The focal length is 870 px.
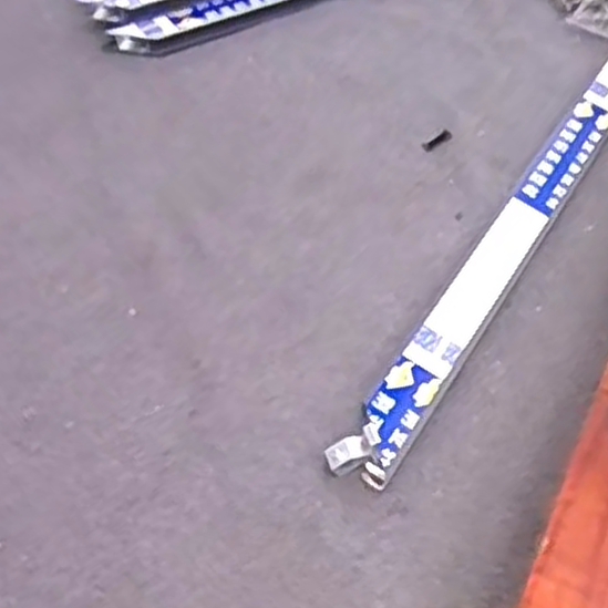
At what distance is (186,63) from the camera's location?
4.456 ft

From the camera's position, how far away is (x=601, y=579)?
2.057ft

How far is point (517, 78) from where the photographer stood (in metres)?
1.299

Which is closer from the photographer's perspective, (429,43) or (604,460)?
(604,460)

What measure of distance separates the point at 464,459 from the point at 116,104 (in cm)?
74.9

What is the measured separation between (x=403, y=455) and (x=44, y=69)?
0.868 metres

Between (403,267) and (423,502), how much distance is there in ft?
1.039

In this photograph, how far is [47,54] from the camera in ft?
4.536

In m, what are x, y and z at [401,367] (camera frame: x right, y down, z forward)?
(0.104, 0.067, 0.919)

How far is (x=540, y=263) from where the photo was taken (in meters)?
1.049

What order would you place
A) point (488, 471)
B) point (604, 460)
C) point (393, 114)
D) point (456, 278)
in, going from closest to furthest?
point (604, 460) < point (488, 471) < point (456, 278) < point (393, 114)

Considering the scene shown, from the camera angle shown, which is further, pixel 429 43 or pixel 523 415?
pixel 429 43

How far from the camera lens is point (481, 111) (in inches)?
48.87

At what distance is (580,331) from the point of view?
992 mm

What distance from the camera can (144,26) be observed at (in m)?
1.368

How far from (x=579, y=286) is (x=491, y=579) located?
15.69 inches

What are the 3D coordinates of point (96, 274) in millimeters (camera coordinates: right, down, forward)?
(-246, -36, 1095)

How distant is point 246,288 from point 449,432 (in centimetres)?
31.2

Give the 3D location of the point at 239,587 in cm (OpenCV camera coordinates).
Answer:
(-5.8, 26.5, 82.8)

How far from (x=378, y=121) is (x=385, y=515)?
0.608m

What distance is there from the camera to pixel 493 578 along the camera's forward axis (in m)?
0.808

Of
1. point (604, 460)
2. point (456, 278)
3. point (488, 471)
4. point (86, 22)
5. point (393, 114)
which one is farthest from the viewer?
point (86, 22)

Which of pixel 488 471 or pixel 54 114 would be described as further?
pixel 54 114
